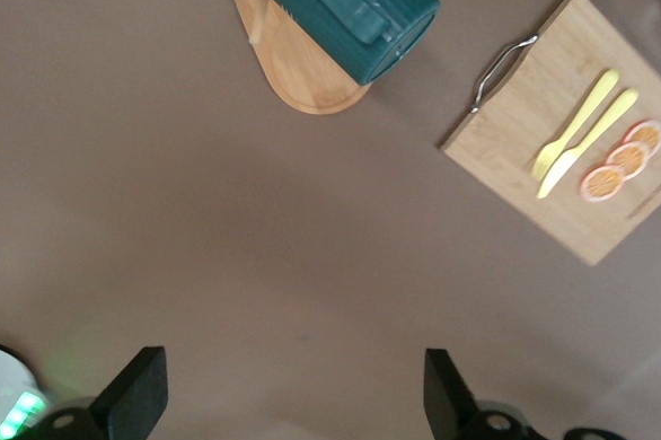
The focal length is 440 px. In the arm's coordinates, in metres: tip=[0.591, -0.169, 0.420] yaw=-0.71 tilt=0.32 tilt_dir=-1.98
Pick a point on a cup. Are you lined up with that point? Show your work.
Cup: pixel (347, 0)
Spot straight below the gripper: (280, 130)
Error right in the image ≈ 0.044 m
Error up in the image ≈ 0.136 m
Image right, in the arm's axes = (cos(yaw), sin(yaw)) = (cos(-0.71), sin(-0.71)) = (0.758, -0.652)
Image up, in the arm's axes = (-sin(yaw), cos(yaw)) = (0.652, 0.758)
Move = error right × image right + error up × image up = 0.044 × (0.758, -0.652) + 0.136 × (0.652, 0.758) = (0.122, 0.074) m
Goal = tip + move = (0.591, -0.169) + (0.122, 0.074) = (0.713, -0.095) m
Length of the move = √(0.122² + 0.074²) = 0.143 m
Lined up (within 0.02 m)? 0.143 ≥ 0.02, so no
